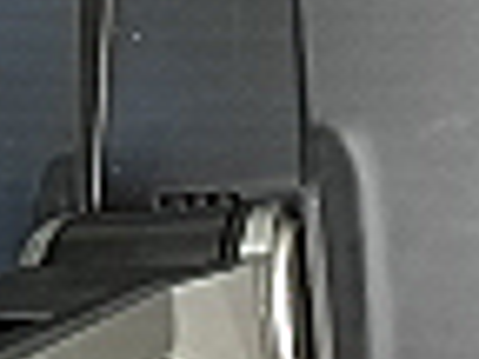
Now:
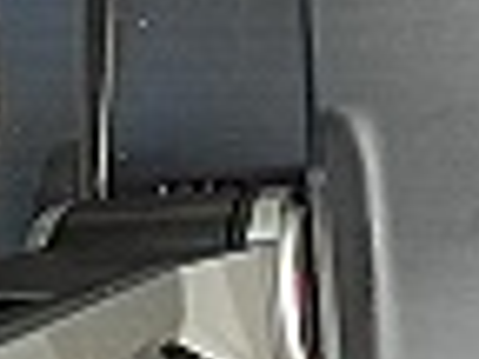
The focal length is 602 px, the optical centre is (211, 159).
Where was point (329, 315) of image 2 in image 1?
[322, 330]
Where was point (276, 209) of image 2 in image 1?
[269, 222]
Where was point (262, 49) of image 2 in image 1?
[255, 63]
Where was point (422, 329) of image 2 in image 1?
[415, 342]
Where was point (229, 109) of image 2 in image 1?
[222, 123]
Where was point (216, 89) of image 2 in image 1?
[209, 103]
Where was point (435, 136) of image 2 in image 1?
[427, 149]
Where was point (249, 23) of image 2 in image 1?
[242, 36]
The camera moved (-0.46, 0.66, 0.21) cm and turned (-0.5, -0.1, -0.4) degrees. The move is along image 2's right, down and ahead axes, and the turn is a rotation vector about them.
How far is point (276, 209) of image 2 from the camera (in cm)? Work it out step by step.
Same point in image 1: (269, 222)
Lens distortion: small
Without the rotation = (269, 222) rotated by (0.5, 0.1, 0.4) degrees = (270, 217)
Parallax in y = 217 − 209 = 8 px, too small to triangulate
Depth ≈ 35.2 cm
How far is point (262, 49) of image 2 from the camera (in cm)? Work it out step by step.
Same point in image 1: (255, 63)
Lens distortion: small
Without the rotation = (255, 63) rotated by (0.5, 0.1, 0.4) degrees = (257, 58)
Parallax in y = 58 − 49 = 9 px, too small to triangulate
Depth ≈ 47.2 cm
